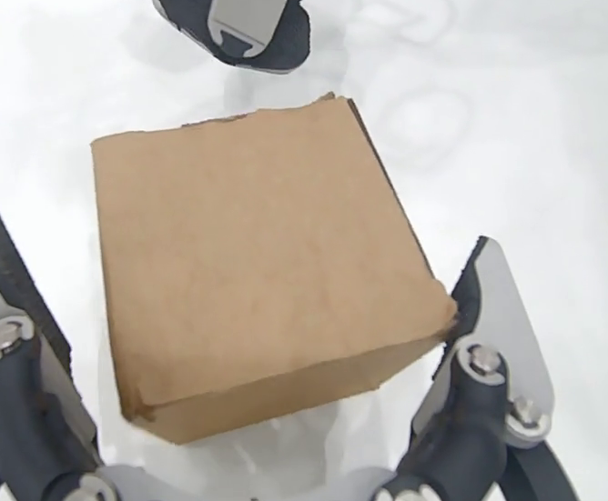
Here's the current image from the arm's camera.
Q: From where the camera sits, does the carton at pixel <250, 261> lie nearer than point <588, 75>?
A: Yes
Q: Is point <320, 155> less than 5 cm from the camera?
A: No
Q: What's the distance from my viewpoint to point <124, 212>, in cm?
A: 10.8
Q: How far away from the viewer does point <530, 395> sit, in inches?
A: 3.5
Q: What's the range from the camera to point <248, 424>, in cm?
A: 15.5
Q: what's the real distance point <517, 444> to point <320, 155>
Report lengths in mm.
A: 79
